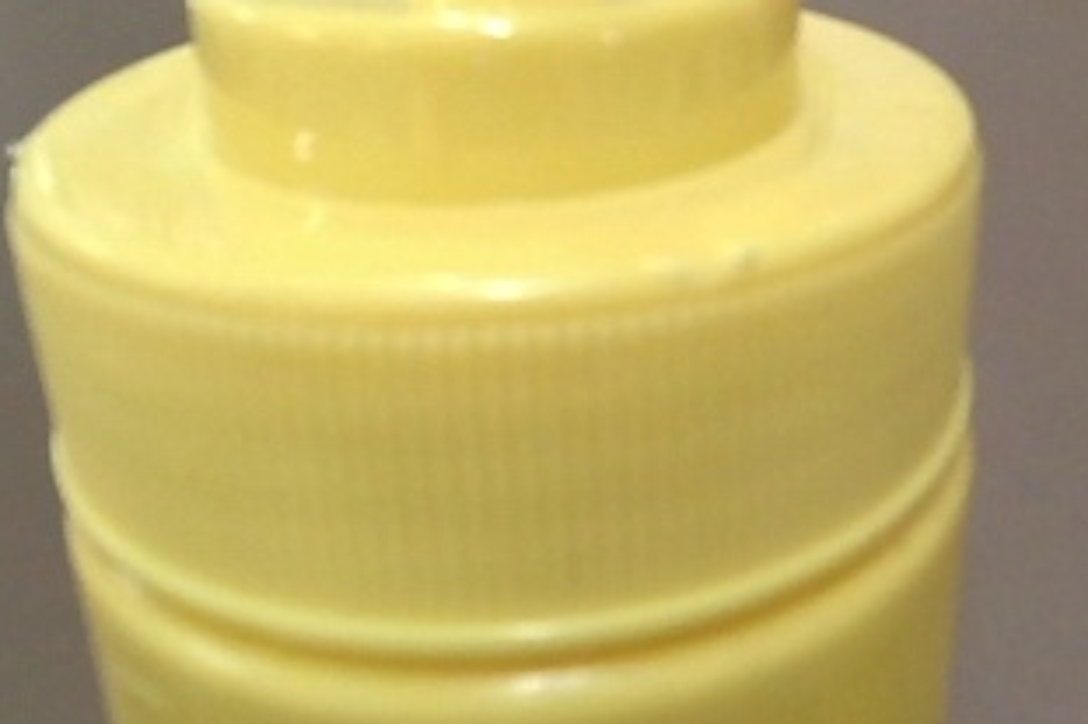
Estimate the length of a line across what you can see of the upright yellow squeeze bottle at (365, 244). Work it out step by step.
Real size ≈ 6.1 cm
Edge pixels: (12, 244), (974, 244)
Size in the image = 974 - 12 = 962 px
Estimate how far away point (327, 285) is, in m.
0.062
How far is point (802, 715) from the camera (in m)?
0.076
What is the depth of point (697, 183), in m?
0.071
